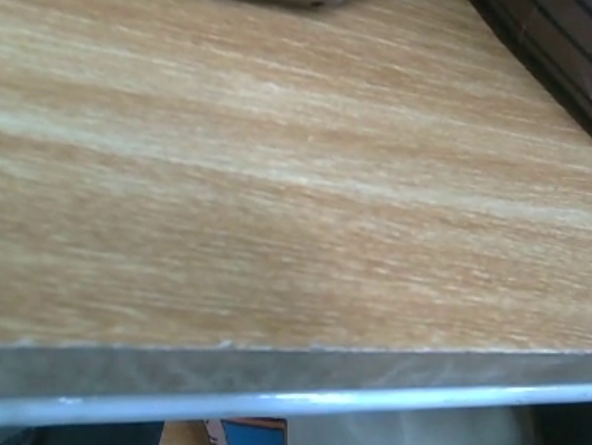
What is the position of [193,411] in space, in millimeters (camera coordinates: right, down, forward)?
(-9, 17, 55)

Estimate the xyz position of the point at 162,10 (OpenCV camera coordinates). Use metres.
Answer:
(-0.015, -0.024, 0.072)

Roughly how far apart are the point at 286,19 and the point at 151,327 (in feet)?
0.16

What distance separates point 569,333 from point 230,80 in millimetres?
48

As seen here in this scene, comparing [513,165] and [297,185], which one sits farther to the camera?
[513,165]

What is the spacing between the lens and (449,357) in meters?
0.06

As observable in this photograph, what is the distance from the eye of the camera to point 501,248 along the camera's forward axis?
72mm

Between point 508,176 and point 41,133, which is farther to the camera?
point 508,176

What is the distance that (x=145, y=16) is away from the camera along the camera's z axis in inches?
2.75

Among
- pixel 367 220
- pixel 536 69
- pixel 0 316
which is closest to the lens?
pixel 0 316

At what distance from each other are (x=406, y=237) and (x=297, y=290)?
16 millimetres

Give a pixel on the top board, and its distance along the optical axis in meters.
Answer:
(320,175), 0.066 meters

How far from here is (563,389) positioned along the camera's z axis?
0.236 ft

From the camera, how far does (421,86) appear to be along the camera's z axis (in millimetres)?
86

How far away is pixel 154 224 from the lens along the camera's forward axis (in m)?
0.05

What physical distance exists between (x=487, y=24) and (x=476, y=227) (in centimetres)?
5.3

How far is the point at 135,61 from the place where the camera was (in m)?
0.07

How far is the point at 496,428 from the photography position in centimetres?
10.7
